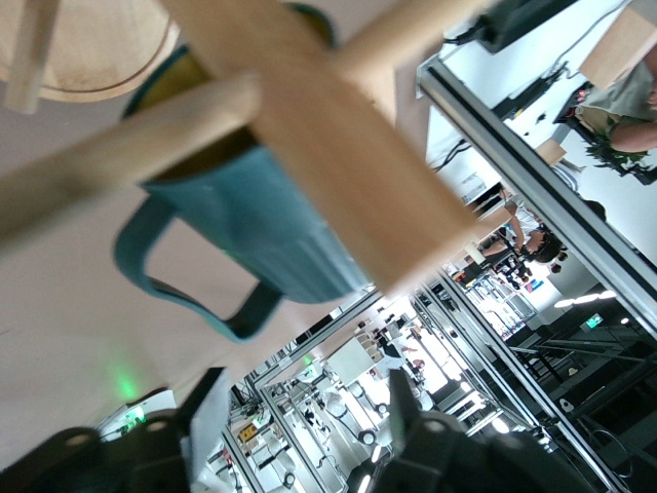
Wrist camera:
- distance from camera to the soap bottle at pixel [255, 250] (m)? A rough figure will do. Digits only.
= soap bottle not visible
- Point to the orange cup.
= not visible
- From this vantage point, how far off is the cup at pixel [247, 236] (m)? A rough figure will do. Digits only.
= 0.12
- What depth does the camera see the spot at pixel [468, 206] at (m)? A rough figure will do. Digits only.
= 0.07
